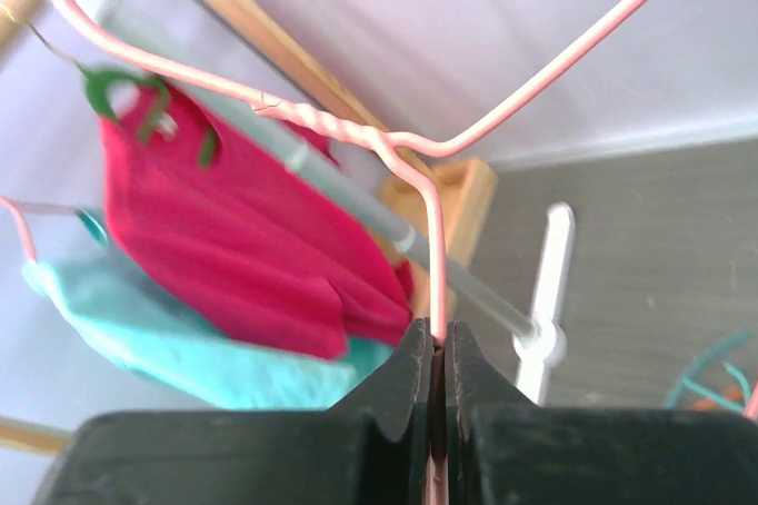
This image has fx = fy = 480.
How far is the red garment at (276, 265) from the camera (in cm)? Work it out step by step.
True span ≈ 34.4 cm
Edge pixels: (102, 136), (373, 338)
Span in the image = √((373 - 102)² + (338 - 136)²) = 338 px
Depth = focal length · true span / span in the image = 480 · 34.4 / 338 = 48.9 cm
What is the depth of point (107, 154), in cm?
43.1
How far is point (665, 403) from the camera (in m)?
0.458
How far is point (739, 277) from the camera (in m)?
0.467
